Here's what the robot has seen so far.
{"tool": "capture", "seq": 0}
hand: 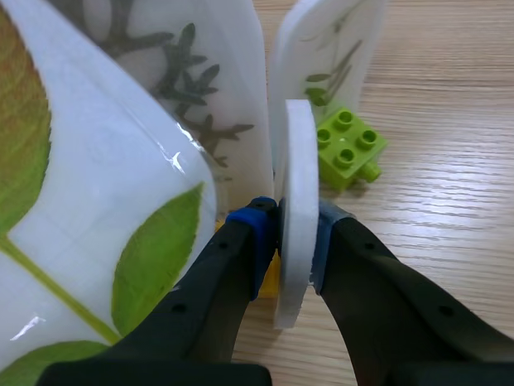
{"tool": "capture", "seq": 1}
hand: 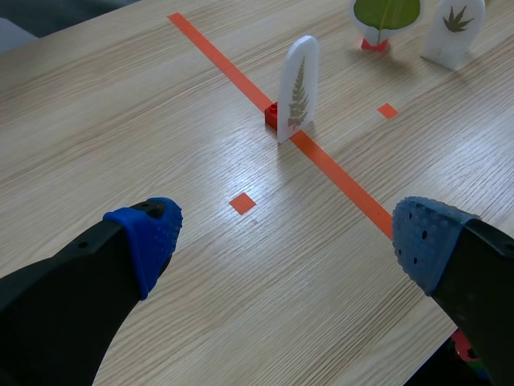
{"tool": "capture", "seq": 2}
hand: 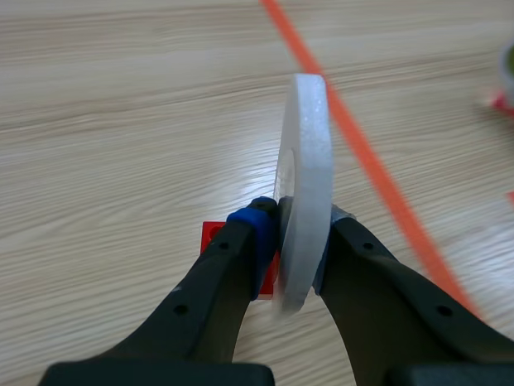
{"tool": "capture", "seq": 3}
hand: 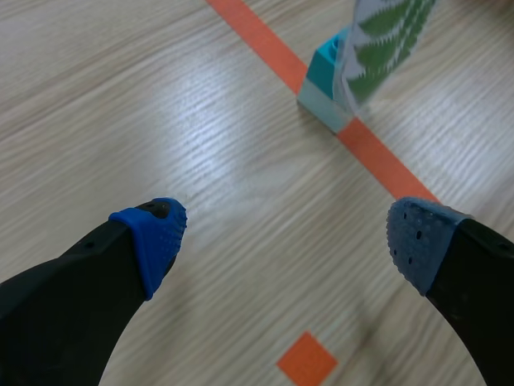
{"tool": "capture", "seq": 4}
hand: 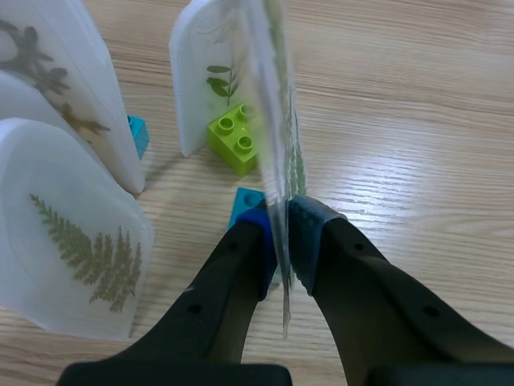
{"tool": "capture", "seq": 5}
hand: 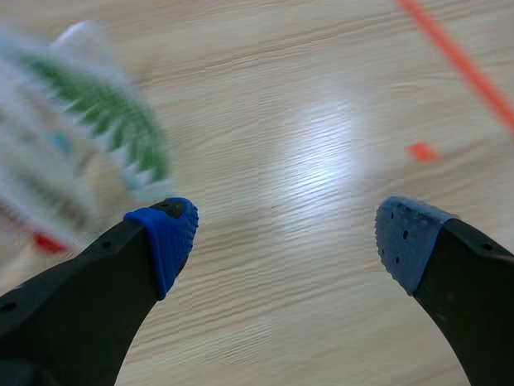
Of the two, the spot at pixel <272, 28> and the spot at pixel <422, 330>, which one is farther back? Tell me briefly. the spot at pixel <272, 28>
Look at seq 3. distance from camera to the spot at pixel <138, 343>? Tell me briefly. 14 centimetres from the camera.
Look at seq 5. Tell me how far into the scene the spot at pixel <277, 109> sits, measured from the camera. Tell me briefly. The depth is 32 centimetres.
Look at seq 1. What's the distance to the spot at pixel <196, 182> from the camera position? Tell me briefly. About 34 centimetres from the camera.
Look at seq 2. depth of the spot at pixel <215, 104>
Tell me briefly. About 29 centimetres.
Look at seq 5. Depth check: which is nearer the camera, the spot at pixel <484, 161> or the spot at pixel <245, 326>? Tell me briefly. I'd say the spot at pixel <245, 326>.
